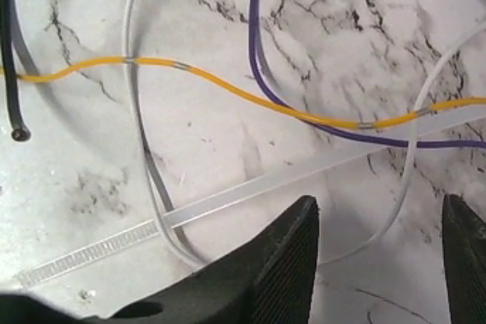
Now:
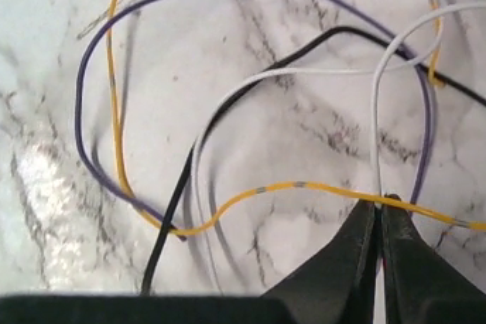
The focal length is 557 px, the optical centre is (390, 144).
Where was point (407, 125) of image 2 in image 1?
out of view
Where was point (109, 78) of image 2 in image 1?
out of view
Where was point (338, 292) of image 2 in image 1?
on the gripper
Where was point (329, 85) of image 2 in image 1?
out of view
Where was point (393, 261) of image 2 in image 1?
on the gripper
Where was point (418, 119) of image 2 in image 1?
out of view
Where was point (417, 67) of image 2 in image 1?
out of view
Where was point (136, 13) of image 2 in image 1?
out of view
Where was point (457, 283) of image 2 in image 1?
on the gripper
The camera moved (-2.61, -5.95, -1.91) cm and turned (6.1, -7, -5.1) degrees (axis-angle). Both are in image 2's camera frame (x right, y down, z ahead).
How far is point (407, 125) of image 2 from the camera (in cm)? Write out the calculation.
In image 1: out of view, so can't triangulate
Depth: about 20.3 cm
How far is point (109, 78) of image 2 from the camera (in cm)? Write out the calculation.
In image 1: out of view, so can't triangulate
Depth: about 19.7 cm
